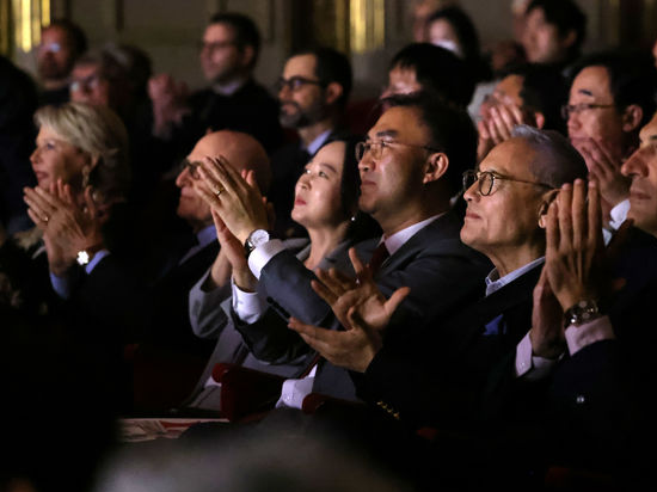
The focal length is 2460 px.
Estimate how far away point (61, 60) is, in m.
11.320
